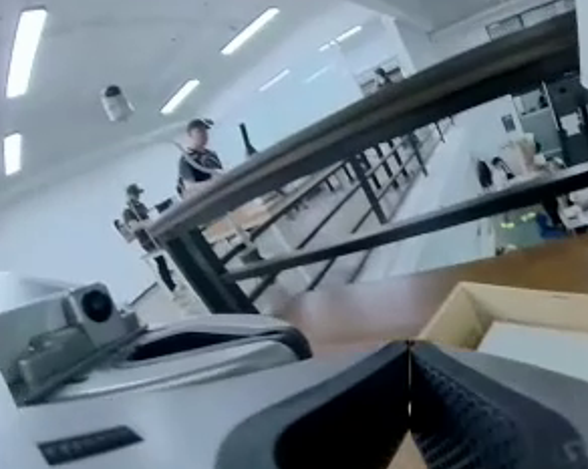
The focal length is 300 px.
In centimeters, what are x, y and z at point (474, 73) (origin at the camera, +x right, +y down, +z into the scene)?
(21.2, -20.3, 29.7)

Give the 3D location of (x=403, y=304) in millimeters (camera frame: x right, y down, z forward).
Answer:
(160, 111, 441)

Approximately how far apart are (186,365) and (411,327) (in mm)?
345

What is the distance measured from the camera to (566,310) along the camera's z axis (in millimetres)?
180

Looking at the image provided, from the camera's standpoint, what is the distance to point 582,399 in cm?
5.0

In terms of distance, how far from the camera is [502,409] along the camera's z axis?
0.192ft

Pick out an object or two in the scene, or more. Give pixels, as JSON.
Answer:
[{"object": "packet", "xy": [536, 349]}]

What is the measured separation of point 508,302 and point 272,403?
0.254 metres

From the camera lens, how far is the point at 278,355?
11.2cm

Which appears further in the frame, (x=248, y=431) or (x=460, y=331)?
(x=460, y=331)

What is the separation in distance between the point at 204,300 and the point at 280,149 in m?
0.631

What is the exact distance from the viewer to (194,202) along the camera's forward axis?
80.4 cm

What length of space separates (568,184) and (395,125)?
29.4cm

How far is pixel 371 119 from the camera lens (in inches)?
16.77

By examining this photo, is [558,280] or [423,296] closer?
[558,280]

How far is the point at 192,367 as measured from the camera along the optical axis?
11.4cm

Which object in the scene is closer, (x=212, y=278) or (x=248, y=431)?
(x=248, y=431)

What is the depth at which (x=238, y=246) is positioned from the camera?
1.189 metres
